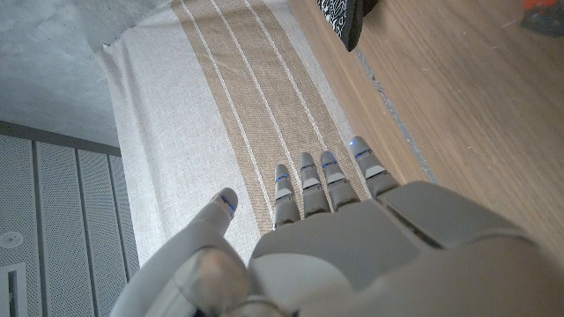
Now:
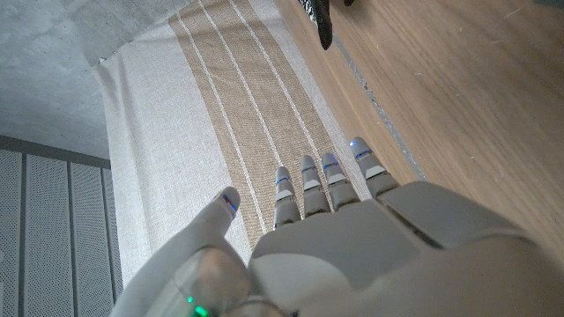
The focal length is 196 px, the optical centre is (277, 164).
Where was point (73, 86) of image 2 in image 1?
[78, 73]
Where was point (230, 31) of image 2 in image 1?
[234, 16]
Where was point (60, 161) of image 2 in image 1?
[68, 148]
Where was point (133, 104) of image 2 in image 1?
[139, 91]
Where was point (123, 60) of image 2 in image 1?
[127, 46]
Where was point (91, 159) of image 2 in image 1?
[97, 146]
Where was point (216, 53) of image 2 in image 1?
[221, 39]
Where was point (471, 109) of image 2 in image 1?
[471, 104]
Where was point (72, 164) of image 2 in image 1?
[80, 151]
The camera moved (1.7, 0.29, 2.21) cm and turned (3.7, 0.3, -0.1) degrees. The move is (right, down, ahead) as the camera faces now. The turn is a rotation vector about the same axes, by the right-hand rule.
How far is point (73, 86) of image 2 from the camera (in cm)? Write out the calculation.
Same point in image 1: (78, 73)
Lens distortion: small, but non-square pixels can throw off triangulation
Depth ≈ 99.2 cm
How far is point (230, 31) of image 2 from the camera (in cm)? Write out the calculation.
Same point in image 1: (234, 16)
Lens distortion: small, but non-square pixels can throw off triangulation
Depth ≈ 76.6 cm
